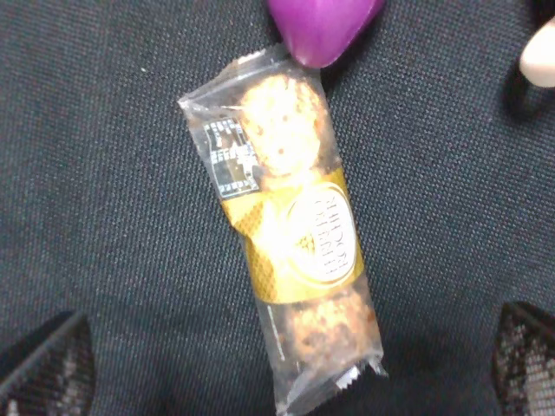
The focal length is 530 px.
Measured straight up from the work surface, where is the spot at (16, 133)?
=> 0.000 meters
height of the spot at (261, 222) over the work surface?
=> 0.028 meters
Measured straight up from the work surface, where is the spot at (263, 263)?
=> 0.029 meters
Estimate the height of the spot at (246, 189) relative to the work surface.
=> 0.025 meters
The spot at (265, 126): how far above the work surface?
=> 0.026 meters
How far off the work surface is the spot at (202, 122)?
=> 0.020 meters
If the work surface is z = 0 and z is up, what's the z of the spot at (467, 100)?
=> 0.000 meters
